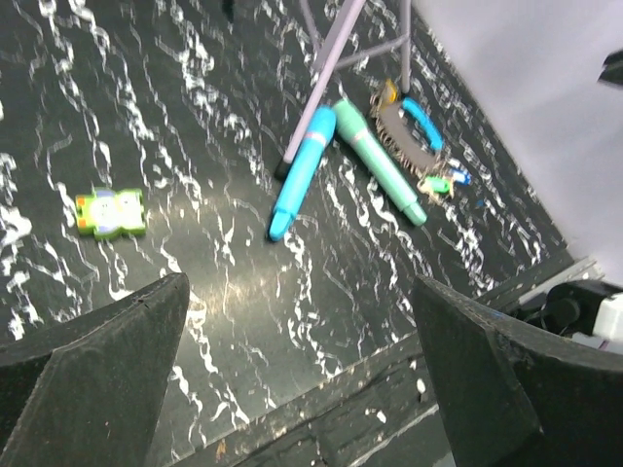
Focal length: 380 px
Input: Which is closer to where the photo was taken from, pixel [527, 192] or pixel [290, 332]?
Output: Pixel [290, 332] is nearer the lens.
Input: Can you estimate how far pixel [60, 278] is from the keys at [405, 138], in millimetres?
Output: Best guess: 572 mm.
Input: How far into the scene is the keys at [405, 138], counting from the camera, in millimetres?
Output: 688 mm from the camera.
Input: Please identify which of pixel [607, 61] and pixel [616, 148] is nearest the camera.
Output: Pixel [607, 61] is the nearer one.
Input: Compute the norm of the vector from pixel [607, 61] to pixel [402, 50]. Use millimetres.
Output: ~284 mm
